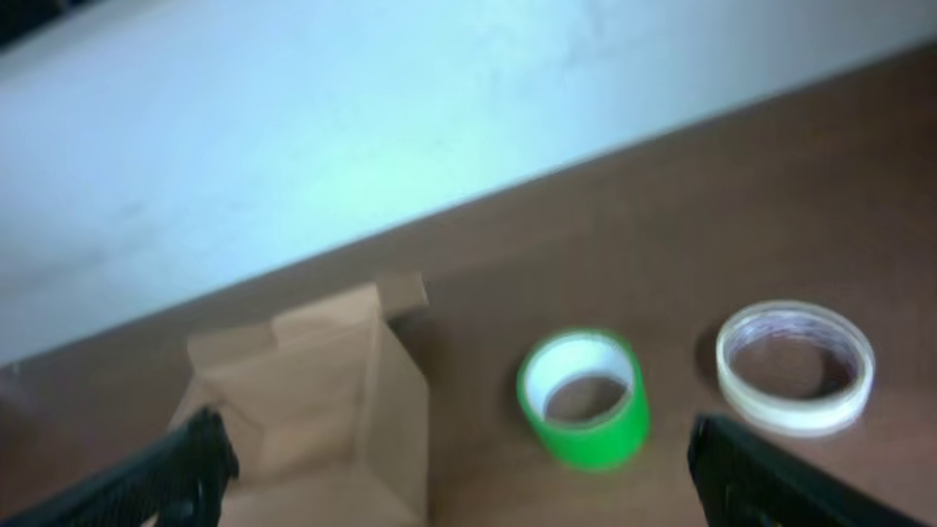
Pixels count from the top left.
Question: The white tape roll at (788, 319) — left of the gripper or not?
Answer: no

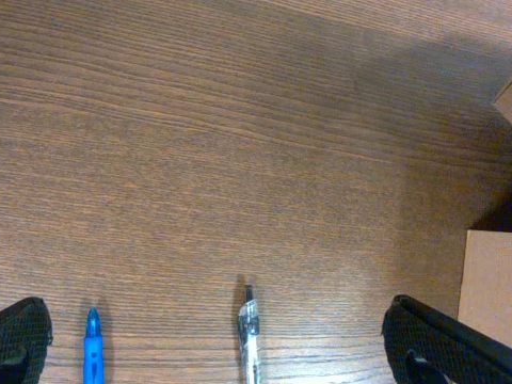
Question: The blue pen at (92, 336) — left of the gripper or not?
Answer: yes

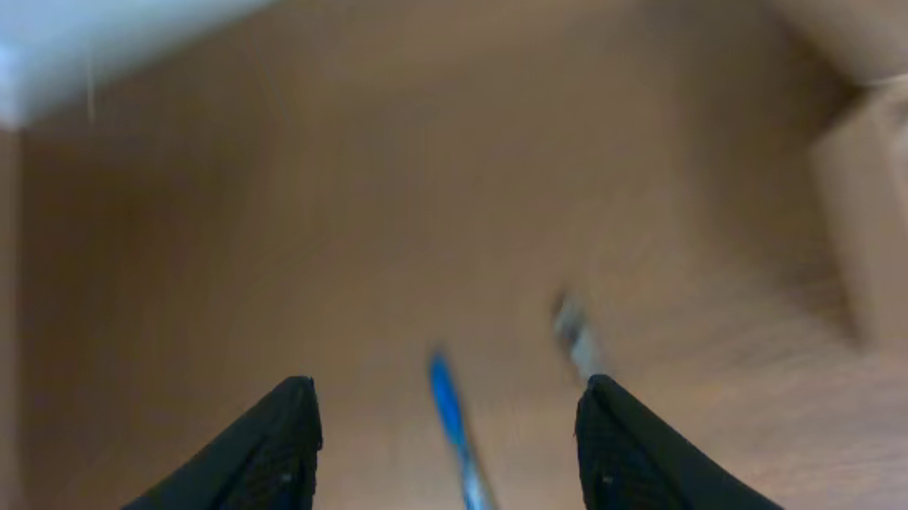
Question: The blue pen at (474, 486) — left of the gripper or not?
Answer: no

